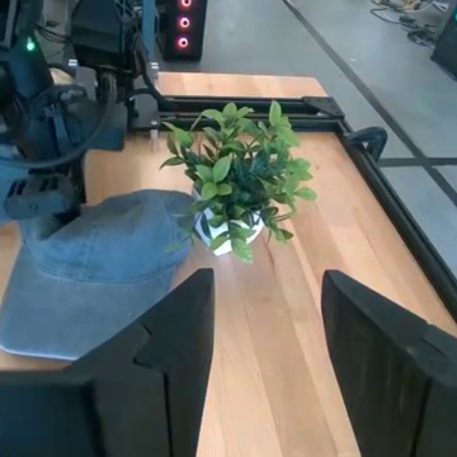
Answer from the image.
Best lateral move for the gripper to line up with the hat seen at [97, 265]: left.
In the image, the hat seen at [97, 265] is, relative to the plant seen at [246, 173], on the left.
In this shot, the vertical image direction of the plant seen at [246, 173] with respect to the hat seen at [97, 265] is up.
